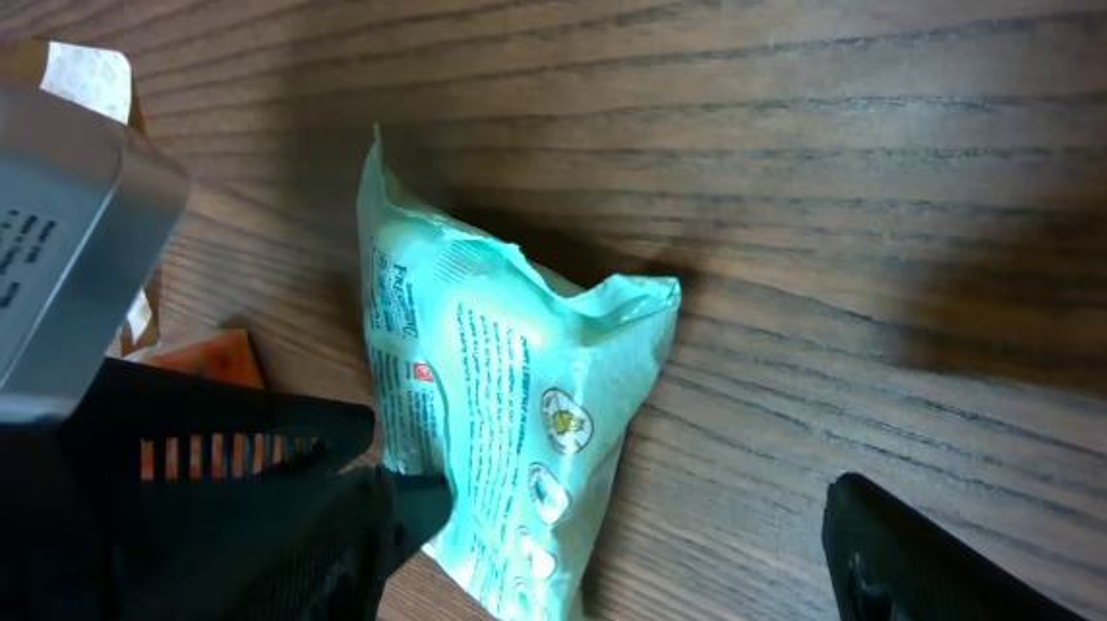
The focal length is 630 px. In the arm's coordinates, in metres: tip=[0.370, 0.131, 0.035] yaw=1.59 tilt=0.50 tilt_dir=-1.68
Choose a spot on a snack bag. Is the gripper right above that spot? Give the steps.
Snack bag: pixel (517, 358)
Where the gripper would land: (715, 374)
Error right in the image ≈ -0.033 m
Error up in the image ≈ 0.006 m
Image right, in the arm's axes = (cos(yaw), sin(yaw)) = (cos(1.59), sin(1.59)) = (-0.019, 1.000)
Image up, in the arm's axes = (-sin(yaw), cos(yaw)) = (-1.000, -0.019)
Move = error right × image right + error up × image up = -0.033 × (-0.019, 1.000) + 0.006 × (-1.000, -0.019) = (-0.005, -0.033) m
New position = tip + move = (0.370, 0.131) + (-0.005, -0.033) = (0.365, 0.098) m
Distance to move = √((-0.005)² + (-0.033)²) = 0.033 m
Lined up (within 0.02 m)? 0.033 ≥ 0.02, so no
